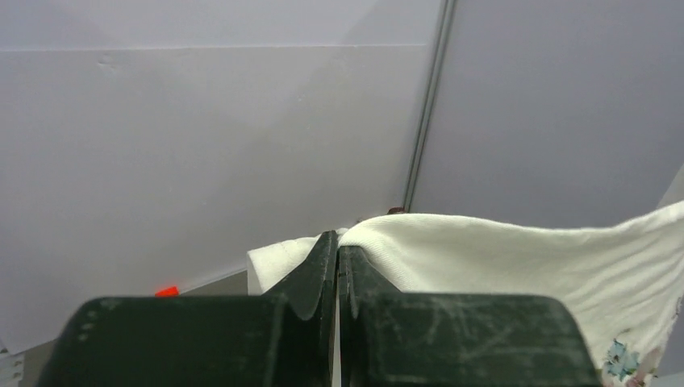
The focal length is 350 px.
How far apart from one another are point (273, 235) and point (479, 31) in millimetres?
801

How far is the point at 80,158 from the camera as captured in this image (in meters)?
0.653

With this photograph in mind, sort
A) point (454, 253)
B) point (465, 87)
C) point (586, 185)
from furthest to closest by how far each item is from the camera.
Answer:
point (465, 87) → point (586, 185) → point (454, 253)

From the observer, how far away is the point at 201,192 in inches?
32.57

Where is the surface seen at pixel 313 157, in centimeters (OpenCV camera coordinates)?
(-8.0, -10.2, 97.5)

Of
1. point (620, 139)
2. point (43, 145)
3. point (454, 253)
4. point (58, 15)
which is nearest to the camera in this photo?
point (454, 253)

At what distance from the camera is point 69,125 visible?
62.0 cm

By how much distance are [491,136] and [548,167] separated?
0.571 feet

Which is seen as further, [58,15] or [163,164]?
[163,164]

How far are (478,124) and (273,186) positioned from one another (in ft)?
1.987

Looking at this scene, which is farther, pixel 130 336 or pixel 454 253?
pixel 454 253

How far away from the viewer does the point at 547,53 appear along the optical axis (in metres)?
0.804

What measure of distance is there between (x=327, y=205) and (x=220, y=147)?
15.71 inches

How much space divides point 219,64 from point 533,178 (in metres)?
0.808

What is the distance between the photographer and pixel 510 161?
0.944 m

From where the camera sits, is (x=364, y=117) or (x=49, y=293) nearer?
(x=49, y=293)

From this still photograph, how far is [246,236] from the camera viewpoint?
0.967 m

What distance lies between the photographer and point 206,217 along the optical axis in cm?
86.5

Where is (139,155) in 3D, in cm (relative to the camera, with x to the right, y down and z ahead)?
(-41.7, -8.0, 71.0)

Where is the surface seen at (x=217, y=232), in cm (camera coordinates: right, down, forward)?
(-32.5, 10.0, 90.5)

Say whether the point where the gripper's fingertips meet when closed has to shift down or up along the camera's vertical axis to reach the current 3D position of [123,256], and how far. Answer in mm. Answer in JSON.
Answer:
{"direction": "down", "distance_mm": 125}

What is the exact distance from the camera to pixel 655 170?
2.282 feet

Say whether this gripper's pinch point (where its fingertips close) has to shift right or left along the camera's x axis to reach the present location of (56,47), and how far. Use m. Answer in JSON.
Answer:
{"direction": "left", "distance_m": 0.461}

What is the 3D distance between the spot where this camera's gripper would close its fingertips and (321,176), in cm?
88.2

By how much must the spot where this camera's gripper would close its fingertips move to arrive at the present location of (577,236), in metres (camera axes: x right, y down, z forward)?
(0.131, 0.005, 0.038)

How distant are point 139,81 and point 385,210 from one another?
2.875ft

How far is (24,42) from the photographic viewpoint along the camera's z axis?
1.763 ft
